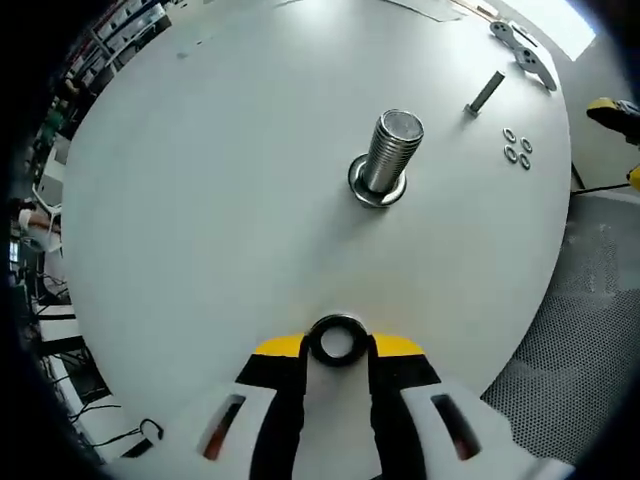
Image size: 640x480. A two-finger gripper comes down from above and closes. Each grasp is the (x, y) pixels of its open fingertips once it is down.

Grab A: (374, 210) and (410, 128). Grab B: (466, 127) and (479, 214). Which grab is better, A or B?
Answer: A

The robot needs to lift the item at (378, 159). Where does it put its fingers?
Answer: [[360, 130], [405, 198]]

